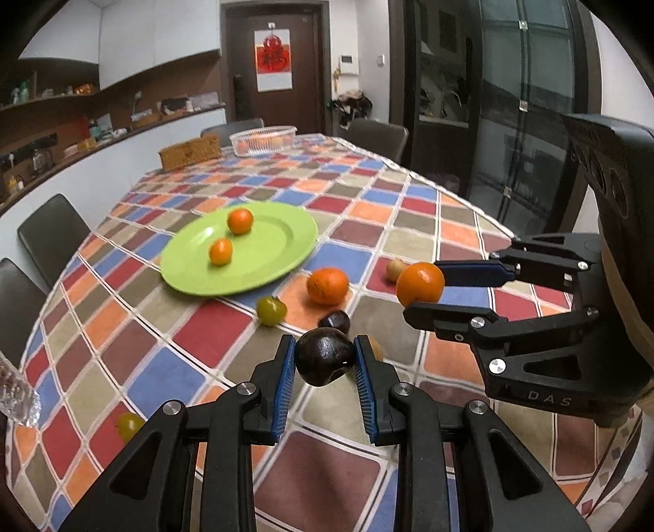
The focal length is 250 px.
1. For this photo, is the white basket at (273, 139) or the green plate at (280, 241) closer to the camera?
The green plate
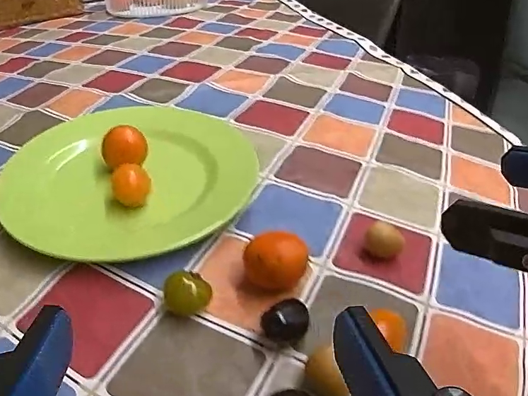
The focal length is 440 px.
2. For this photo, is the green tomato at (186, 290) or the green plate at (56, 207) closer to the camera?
The green tomato
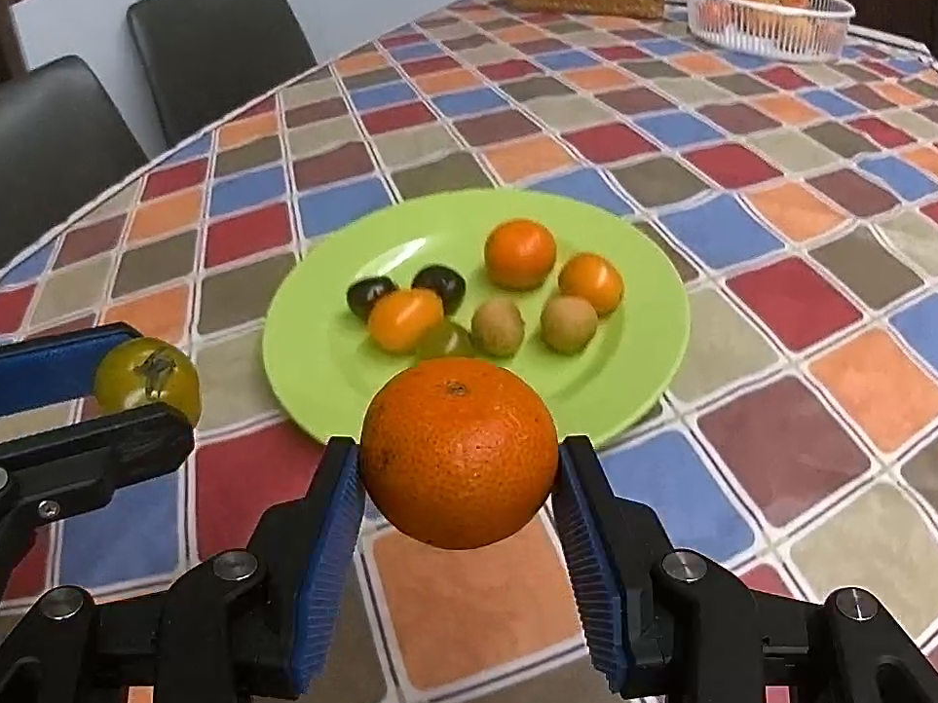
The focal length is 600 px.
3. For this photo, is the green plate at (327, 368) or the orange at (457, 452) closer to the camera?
The orange
